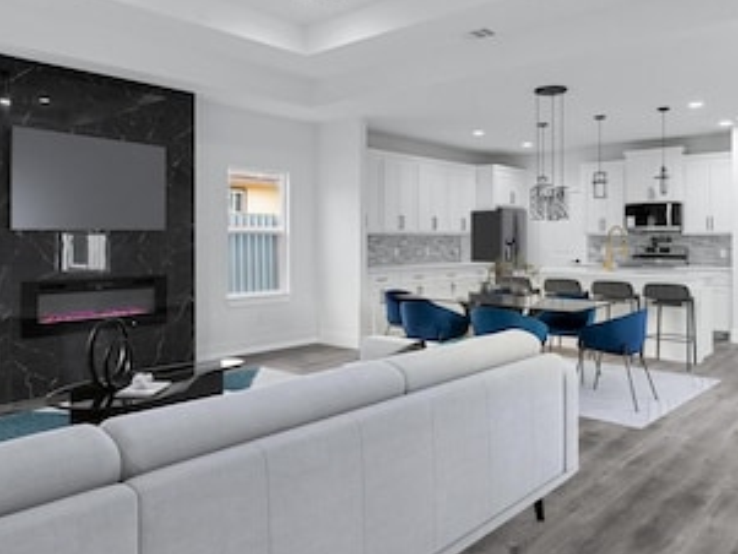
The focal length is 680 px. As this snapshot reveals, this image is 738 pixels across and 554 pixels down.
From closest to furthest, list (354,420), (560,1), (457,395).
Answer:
(354,420) < (457,395) < (560,1)

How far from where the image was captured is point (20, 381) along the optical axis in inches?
206

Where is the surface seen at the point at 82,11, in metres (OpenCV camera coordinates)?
(-2.00, -1.87, 4.62)

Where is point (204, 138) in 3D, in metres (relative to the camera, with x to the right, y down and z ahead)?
(-1.65, -1.40, 6.71)

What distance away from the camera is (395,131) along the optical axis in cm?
859

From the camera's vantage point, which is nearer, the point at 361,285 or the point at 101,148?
the point at 101,148

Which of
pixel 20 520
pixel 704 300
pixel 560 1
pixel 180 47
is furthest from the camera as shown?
pixel 704 300

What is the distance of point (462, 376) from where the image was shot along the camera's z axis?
2651 mm

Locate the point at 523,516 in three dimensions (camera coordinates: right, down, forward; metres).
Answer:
(0.70, 1.07, 3.14)

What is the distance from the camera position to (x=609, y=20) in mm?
4639

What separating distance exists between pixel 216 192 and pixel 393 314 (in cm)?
220

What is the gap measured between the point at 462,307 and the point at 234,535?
4554 millimetres

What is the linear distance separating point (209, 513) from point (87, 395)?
89.3 inches

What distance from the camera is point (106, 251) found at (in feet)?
19.0

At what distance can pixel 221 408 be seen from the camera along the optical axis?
6.07ft

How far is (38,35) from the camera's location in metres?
4.76

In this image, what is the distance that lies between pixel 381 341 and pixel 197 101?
3.68 metres

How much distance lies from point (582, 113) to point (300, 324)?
399 centimetres

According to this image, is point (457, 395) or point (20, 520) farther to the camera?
point (457, 395)

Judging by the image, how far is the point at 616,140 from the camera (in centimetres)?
954

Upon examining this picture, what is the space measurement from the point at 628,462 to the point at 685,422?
39.6 inches

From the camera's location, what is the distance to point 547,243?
34.3ft

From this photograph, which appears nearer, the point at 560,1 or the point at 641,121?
the point at 560,1
